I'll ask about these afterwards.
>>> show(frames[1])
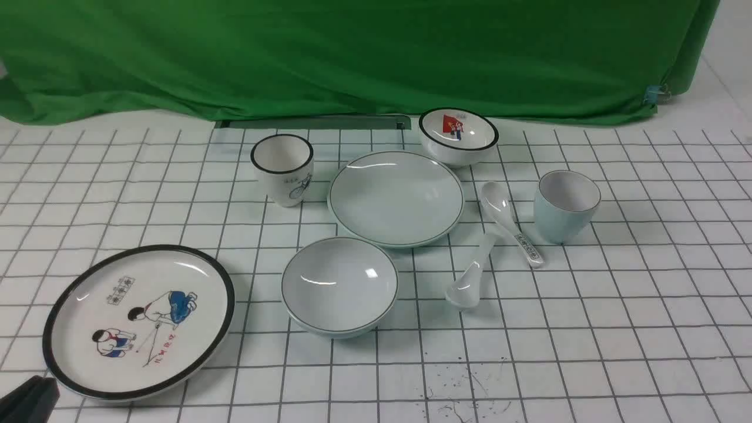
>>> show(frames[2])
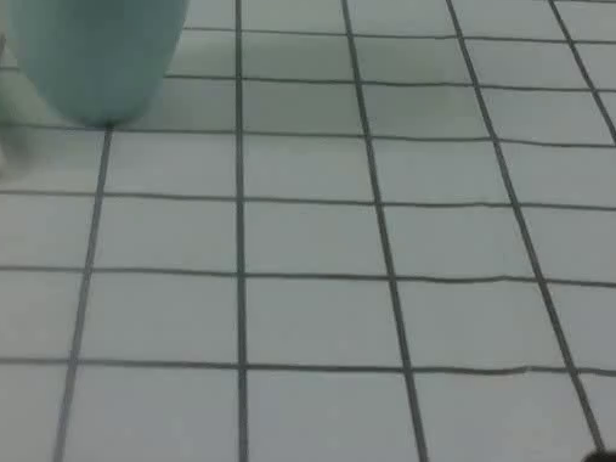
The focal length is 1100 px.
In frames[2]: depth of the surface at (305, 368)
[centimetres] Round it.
about 32 cm
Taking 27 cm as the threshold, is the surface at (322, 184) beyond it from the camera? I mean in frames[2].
yep
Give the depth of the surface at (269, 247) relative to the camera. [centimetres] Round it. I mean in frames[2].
about 36 cm
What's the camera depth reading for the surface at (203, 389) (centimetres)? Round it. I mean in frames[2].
about 31 cm
